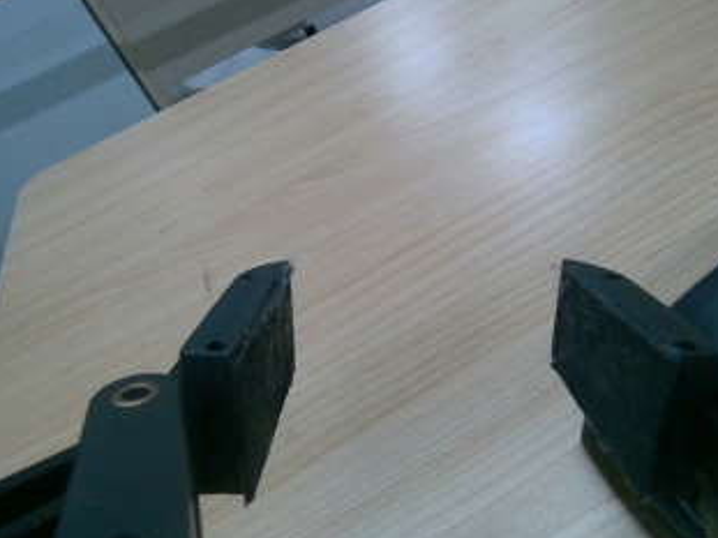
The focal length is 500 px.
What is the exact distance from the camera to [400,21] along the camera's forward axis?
45.5 cm

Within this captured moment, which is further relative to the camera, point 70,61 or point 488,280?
point 70,61

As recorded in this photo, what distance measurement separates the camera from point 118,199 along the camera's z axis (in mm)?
389

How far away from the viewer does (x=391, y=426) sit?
0.631ft

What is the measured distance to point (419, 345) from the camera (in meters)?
0.21

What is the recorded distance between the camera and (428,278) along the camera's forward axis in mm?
237

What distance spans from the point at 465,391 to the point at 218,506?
105mm

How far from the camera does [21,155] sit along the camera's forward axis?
124.7 cm

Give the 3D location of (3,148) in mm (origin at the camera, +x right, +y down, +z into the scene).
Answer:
(-863, -292, 1224)

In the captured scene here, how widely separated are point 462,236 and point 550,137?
3.41 inches

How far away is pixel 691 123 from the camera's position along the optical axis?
0.25 m

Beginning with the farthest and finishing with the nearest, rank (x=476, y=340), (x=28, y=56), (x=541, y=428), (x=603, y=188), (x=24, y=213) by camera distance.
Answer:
(x=28, y=56), (x=24, y=213), (x=603, y=188), (x=476, y=340), (x=541, y=428)

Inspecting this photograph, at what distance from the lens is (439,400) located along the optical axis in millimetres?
193

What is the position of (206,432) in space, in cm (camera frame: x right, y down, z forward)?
(-2.2, 2.4, 7.3)

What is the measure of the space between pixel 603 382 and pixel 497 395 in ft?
0.36

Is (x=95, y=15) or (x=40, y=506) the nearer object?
(x=40, y=506)

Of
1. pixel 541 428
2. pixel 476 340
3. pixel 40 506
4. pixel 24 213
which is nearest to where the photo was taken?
pixel 40 506

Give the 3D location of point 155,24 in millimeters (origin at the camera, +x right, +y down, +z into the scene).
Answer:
(-503, -607, 1243)

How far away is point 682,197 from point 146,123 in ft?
1.46

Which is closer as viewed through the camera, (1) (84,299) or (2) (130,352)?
(2) (130,352)

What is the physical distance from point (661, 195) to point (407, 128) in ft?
0.53

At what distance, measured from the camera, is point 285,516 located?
0.18 meters

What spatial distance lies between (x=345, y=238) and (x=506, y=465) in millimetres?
147
